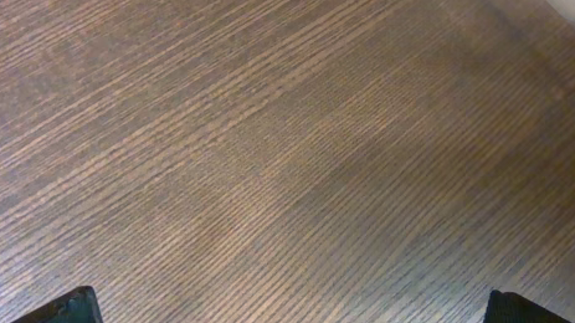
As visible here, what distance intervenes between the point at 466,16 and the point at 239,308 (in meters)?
0.21

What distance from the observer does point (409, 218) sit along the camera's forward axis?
0.678 feet

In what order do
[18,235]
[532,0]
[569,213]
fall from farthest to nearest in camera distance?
1. [532,0]
2. [569,213]
3. [18,235]

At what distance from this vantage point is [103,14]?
0.725 ft

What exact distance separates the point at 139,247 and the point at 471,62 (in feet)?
0.69

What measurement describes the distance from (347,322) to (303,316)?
2.1 cm

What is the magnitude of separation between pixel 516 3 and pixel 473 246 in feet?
0.53

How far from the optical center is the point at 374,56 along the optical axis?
0.23 meters

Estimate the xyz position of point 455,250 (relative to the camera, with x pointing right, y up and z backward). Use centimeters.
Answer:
(8.7, -4.6, -20.4)

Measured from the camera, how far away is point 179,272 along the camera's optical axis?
0.19 m

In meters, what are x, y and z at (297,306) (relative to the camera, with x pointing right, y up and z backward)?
(0.005, -0.068, -0.190)

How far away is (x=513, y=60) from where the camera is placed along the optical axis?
24.0cm

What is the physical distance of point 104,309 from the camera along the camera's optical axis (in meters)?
0.18

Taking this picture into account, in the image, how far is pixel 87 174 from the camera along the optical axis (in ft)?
0.65

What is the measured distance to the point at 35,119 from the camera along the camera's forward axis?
0.663ft

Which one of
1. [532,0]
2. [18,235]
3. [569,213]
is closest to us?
[18,235]

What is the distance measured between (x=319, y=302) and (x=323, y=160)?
7.0 centimetres

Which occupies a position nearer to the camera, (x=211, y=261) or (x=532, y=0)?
(x=211, y=261)

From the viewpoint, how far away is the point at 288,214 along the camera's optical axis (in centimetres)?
20.1

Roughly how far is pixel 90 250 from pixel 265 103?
4.34 inches

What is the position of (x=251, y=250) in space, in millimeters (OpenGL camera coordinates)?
(-17, -43, -195)

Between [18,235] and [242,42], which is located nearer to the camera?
[18,235]
